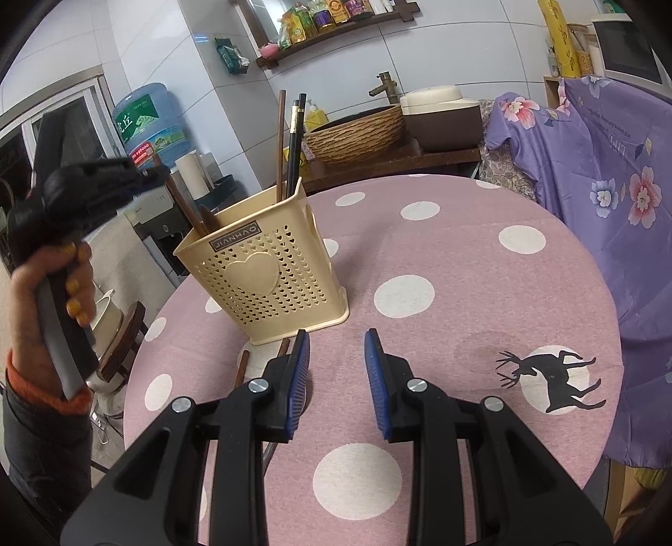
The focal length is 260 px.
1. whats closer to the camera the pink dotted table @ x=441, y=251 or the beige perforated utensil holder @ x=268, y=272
Looks like the beige perforated utensil holder.
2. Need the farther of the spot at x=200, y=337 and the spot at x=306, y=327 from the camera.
The spot at x=200, y=337 is more distant.
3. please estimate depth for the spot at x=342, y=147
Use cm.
Maybe 75.6 cm.
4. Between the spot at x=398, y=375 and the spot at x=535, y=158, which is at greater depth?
My answer is the spot at x=535, y=158.
